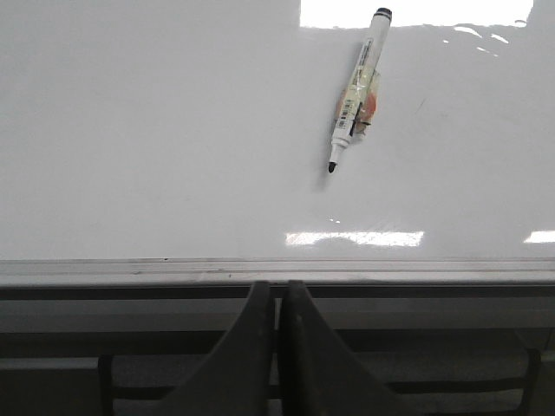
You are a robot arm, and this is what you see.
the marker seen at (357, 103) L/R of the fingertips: right
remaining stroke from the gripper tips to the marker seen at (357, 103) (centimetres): 22.8
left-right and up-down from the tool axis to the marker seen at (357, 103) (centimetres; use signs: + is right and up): [6.4, 2.0]
